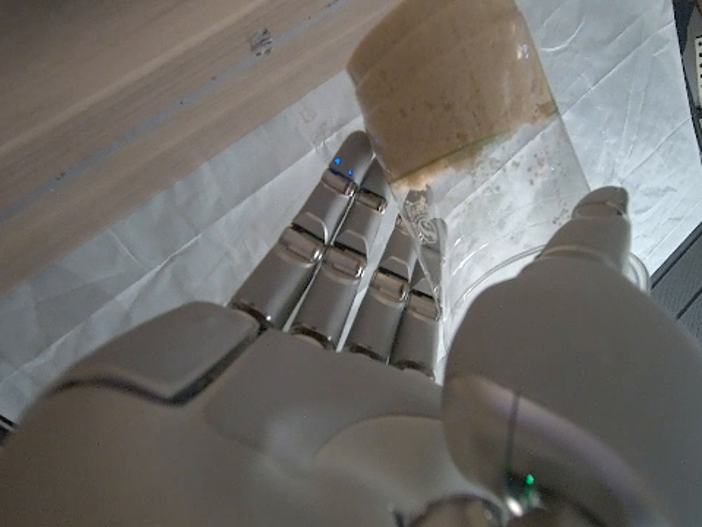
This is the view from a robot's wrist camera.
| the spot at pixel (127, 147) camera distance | 310 mm |
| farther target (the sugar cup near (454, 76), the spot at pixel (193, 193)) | the spot at pixel (193, 193) |
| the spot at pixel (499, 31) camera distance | 85 mm |
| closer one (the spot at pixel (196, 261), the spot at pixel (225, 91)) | the spot at pixel (225, 91) |
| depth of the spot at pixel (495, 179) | 93 mm |
